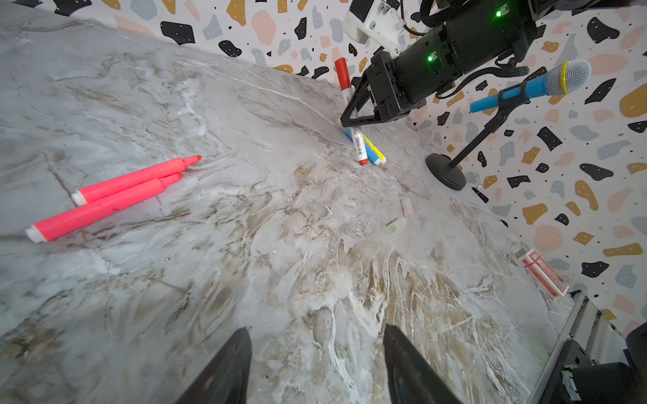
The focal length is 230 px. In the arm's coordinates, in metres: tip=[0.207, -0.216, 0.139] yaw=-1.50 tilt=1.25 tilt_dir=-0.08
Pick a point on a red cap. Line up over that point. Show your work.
Red cap: at (340, 63)
Spot straight below the gripper: (253, 384)
Gap right in the image ≈ 0.025 m
Gap up in the image ≈ 0.329 m
Image right, in the arm's axes = (cos(yaw), sin(yaw)) = (cos(-1.50), sin(-1.50)) = (0.071, -0.997)
Image up, in the arm's axes = (-sin(yaw), cos(yaw)) = (0.997, 0.071)
Move = gap right * image right + gap up * image up = 0.025 * (0.071, -0.997) + 0.329 * (0.997, 0.071) = (0.330, -0.002) m
Target = tip + move = (0.207, -0.216) + (0.330, -0.002) = (0.537, -0.218) m
Length of the move = sqrt(0.330^2 + (-0.002)^2) = 0.330 m
Already lined up (within 0.02 m)? 0.330 >= 0.02, so no
